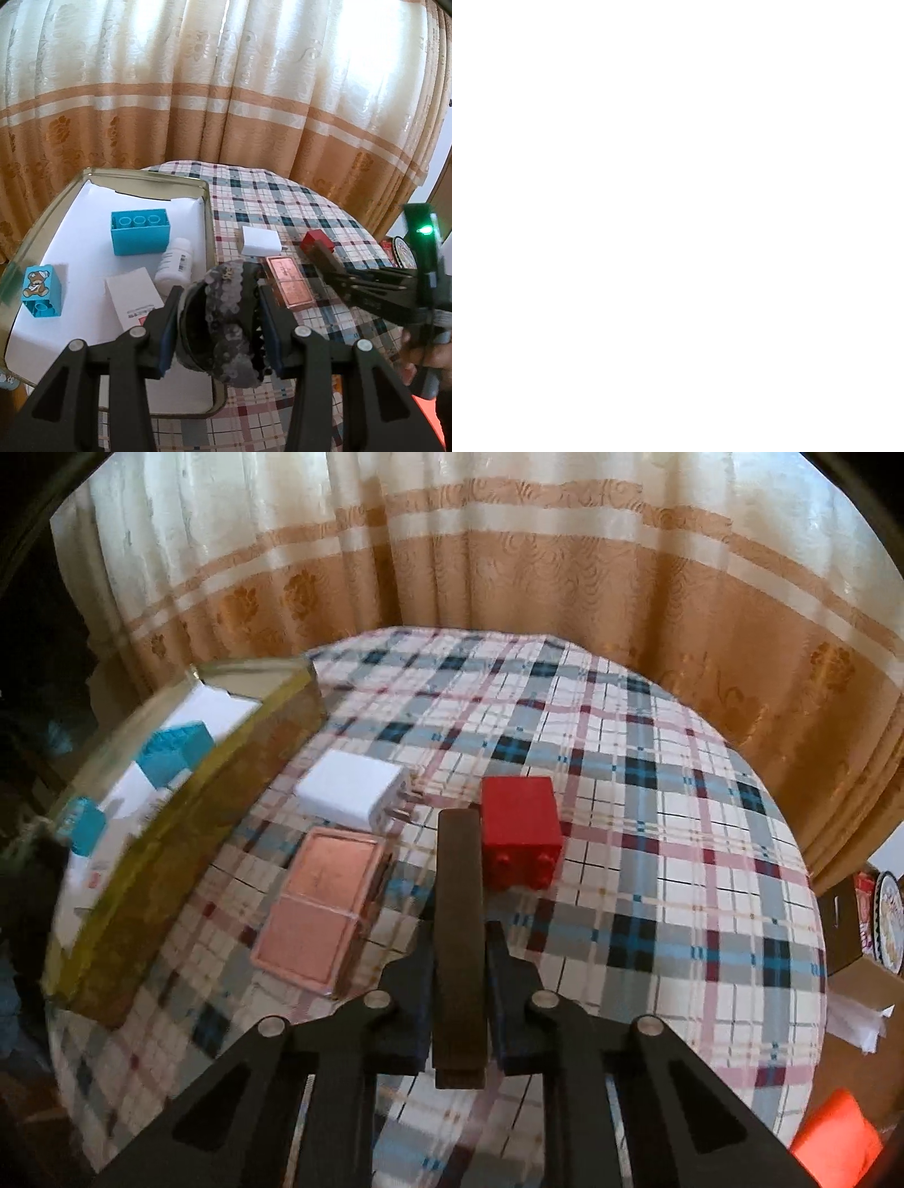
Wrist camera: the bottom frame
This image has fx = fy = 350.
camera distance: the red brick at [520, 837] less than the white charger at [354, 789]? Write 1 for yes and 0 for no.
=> 1
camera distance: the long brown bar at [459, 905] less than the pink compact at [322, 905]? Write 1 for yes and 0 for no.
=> 1
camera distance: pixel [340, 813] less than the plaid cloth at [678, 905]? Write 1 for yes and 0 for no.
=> 0
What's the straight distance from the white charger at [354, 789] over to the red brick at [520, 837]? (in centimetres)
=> approx. 9 cm
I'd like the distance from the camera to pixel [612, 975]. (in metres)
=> approx. 0.12 m
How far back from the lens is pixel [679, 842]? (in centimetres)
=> approx. 15 cm
